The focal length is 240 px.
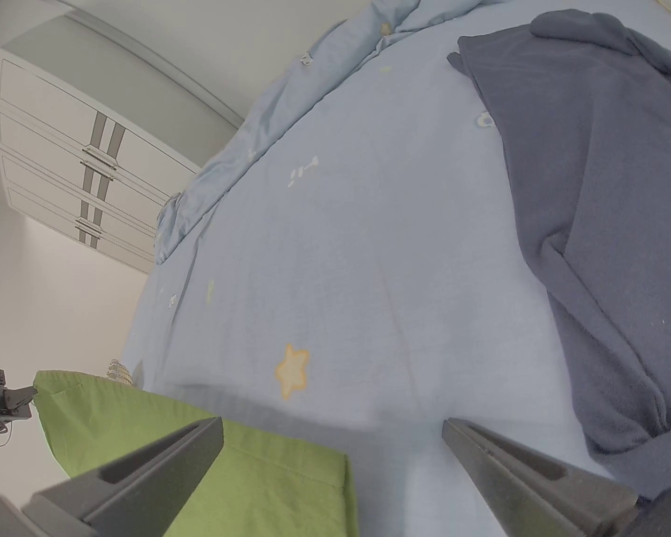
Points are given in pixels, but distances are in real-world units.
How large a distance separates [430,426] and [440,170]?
0.15 meters

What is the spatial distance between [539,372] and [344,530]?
0.10m

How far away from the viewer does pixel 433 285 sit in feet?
0.39

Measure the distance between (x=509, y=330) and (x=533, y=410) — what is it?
0.108ft

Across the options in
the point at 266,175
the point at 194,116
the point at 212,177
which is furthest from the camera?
the point at 194,116

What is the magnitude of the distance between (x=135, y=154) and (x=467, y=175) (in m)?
1.51

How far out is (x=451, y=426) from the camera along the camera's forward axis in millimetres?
75

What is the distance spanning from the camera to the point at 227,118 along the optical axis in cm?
135.8

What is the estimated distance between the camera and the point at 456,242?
4.76 inches

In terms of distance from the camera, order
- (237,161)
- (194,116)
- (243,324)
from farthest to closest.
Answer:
(194,116), (237,161), (243,324)

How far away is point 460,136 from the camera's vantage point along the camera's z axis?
15.5 cm

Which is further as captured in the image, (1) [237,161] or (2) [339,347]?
(1) [237,161]

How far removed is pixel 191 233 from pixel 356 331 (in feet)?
2.24

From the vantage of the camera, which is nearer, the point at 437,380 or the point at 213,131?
the point at 437,380

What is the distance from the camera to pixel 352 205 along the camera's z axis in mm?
193

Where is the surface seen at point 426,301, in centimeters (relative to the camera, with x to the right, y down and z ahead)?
(4.5, 1.6, 11.6)

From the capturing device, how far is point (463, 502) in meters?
0.06

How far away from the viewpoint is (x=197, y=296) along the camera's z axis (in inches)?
13.69

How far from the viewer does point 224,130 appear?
1.32 metres

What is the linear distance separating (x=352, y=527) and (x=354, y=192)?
217mm

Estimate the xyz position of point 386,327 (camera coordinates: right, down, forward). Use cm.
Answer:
(2.7, 3.0, 12.2)

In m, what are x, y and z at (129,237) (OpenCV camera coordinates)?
(-1.573, -0.290, 1.532)
